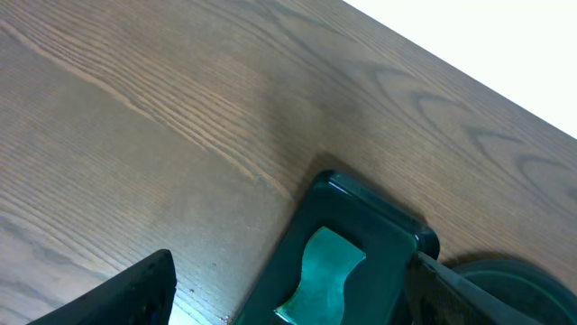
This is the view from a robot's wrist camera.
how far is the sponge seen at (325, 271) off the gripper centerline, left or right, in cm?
4.2 cm right.

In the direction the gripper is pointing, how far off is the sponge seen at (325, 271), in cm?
18.9 cm.

